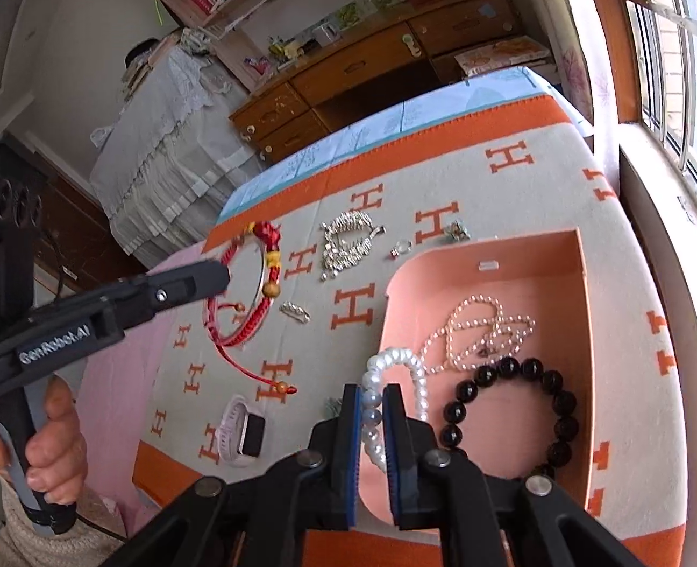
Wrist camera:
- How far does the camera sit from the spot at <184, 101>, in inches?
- The depth is 48.1 inches.
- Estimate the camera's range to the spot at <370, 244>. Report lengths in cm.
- Depth: 33.9 centimeters.
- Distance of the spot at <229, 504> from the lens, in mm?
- Close to 61 millimeters.
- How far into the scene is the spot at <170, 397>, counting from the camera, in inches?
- Close to 16.8 inches.
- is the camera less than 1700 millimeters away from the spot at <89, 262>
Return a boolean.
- False
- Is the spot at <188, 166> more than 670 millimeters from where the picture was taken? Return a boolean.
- True
